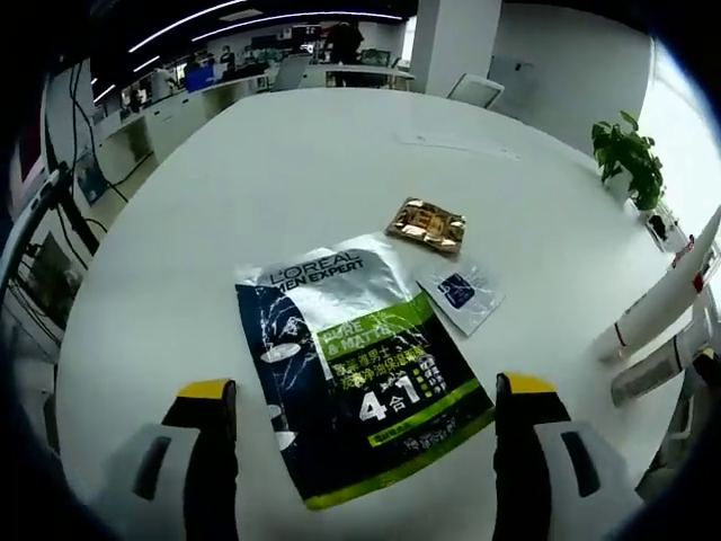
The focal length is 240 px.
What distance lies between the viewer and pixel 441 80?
1.88m

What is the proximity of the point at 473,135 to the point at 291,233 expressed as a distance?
45.9cm

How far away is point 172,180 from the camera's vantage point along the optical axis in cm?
24.8

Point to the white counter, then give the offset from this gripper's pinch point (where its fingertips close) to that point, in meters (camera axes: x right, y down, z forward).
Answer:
(282, 180), offset (-0.091, -0.149, 0.116)

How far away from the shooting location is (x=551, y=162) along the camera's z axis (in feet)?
1.45

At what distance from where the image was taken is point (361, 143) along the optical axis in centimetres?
31.6

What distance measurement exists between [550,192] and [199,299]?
1.635 feet

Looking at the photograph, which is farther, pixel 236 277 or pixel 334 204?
pixel 334 204

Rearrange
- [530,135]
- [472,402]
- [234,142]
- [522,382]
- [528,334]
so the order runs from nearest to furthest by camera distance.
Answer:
[522,382] → [472,402] → [528,334] → [234,142] → [530,135]

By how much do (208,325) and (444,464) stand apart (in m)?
0.17

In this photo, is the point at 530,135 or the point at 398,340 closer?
the point at 398,340

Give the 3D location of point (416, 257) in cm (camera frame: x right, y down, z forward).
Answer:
(3.9, -1.0, 18.3)

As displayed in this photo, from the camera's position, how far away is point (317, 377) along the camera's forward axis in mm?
120

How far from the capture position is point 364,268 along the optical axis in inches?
6.74

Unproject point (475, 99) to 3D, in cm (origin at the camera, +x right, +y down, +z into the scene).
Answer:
(55.7, -86.5, 88.7)

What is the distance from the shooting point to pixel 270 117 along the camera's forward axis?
412 mm

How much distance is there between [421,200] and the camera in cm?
23.4

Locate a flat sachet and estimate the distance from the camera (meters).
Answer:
(361, 379), 0.122 meters

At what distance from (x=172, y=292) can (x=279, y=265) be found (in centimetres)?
9.6
